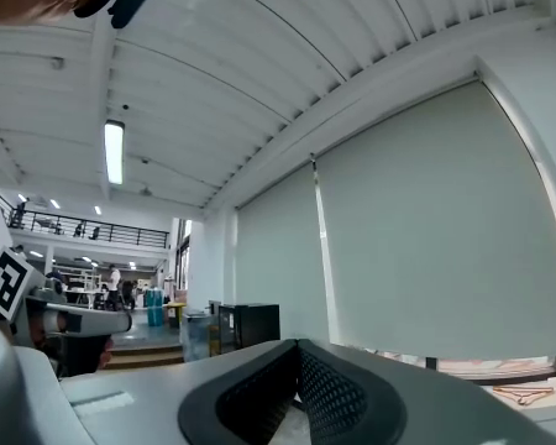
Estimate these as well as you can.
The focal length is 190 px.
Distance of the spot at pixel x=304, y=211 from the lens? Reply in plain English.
From the viewpoint of this photo, the spot at pixel x=304, y=211 is 194.1 centimetres away.

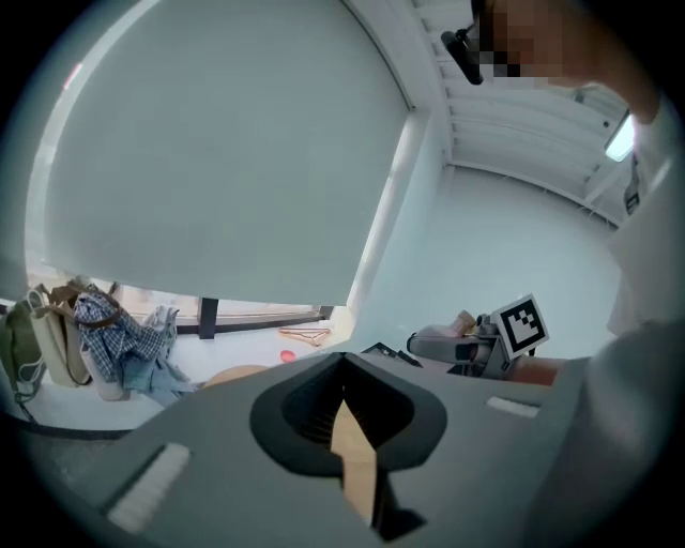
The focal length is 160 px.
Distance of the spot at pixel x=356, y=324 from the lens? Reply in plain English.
From the viewpoint of this photo, the spot at pixel x=356, y=324 is 122.9 centimetres away.

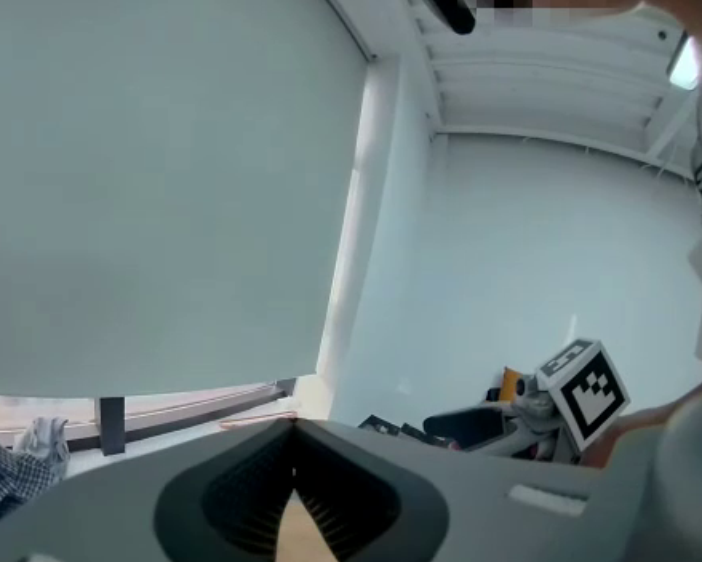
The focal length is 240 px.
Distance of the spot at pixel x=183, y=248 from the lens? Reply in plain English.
From the viewpoint of this photo, the spot at pixel x=183, y=248 is 55.0 centimetres away.

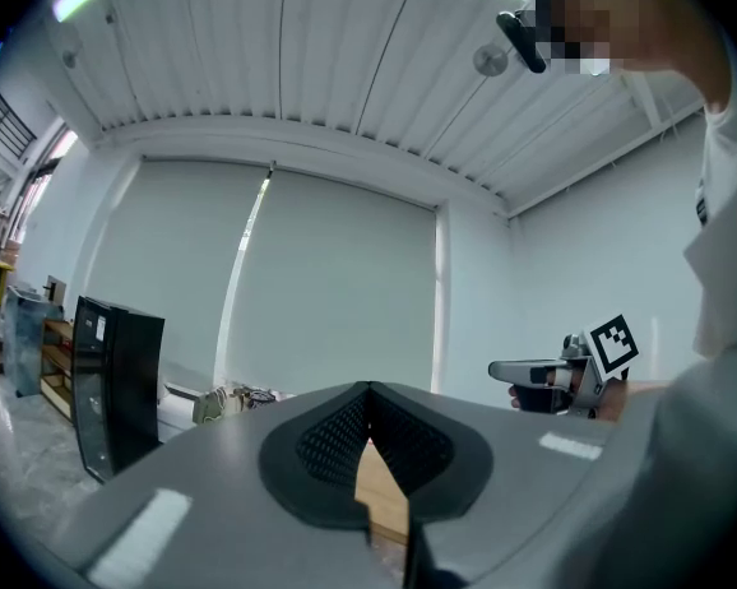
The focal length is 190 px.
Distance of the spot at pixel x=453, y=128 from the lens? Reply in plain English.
From the viewpoint of this photo, the spot at pixel x=453, y=128 is 122.1 centimetres away.

